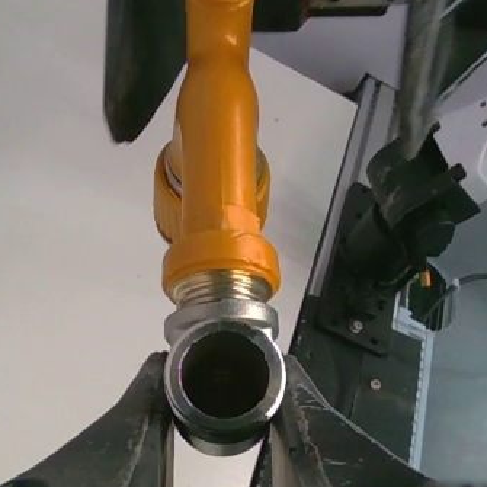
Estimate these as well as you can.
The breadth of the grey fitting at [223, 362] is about 2.3 cm.
